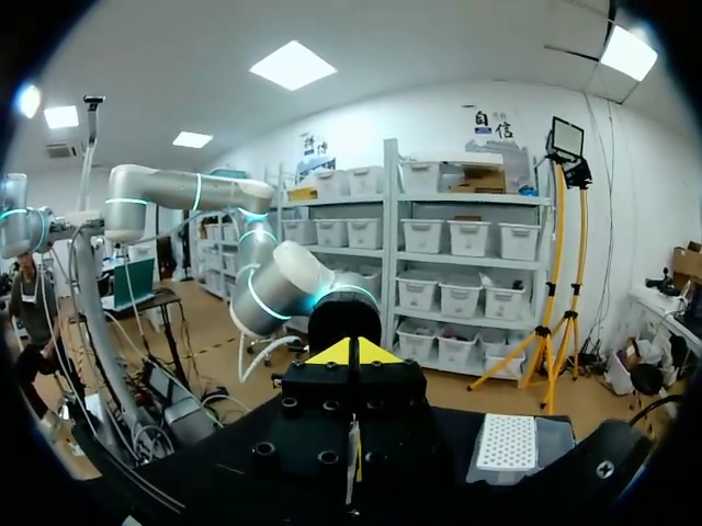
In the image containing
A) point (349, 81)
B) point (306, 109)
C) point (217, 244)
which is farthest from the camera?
point (217, 244)

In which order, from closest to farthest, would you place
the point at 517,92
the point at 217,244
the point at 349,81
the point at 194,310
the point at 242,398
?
1. the point at 242,398
2. the point at 517,92
3. the point at 349,81
4. the point at 194,310
5. the point at 217,244

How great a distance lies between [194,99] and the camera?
171.0 centimetres

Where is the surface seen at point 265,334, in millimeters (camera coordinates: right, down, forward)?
(-152, 134, 358)

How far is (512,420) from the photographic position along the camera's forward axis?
0.26 m

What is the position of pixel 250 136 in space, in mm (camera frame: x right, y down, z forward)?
(-1690, -1932, 3102)

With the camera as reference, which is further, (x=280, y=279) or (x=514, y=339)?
(x=514, y=339)

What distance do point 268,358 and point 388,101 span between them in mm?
2737

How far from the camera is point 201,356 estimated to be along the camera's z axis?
1.63 metres

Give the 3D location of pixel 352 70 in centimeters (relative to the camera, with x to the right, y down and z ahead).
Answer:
(-2.7, -174.7, 166.5)

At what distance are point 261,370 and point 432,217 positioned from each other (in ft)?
6.33

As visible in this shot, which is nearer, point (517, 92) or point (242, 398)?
point (242, 398)

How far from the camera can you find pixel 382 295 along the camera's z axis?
1.73 m

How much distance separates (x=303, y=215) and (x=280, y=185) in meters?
0.49

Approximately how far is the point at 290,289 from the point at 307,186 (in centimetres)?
189.4

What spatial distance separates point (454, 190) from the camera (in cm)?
141.6

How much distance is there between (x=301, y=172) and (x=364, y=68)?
4.864 feet

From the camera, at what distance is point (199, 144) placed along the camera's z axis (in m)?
2.95

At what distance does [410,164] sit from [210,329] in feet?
8.66

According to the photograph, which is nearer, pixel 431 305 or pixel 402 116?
pixel 431 305

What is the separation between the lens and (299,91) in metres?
2.01

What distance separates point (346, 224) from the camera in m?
1.89

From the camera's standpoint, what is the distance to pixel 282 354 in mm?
1895
